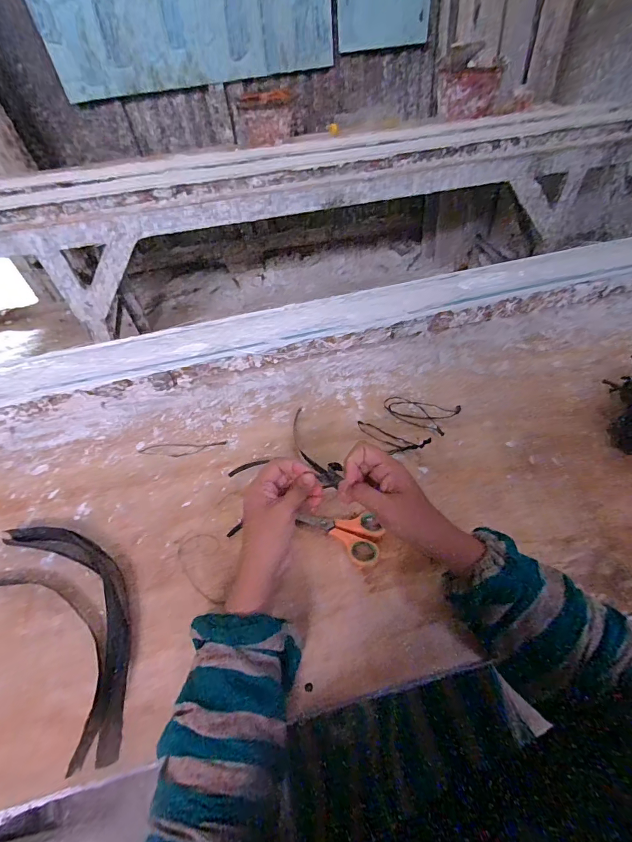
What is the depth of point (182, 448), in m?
0.563
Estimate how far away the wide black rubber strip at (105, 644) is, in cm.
42.4
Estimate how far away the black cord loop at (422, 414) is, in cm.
57.8
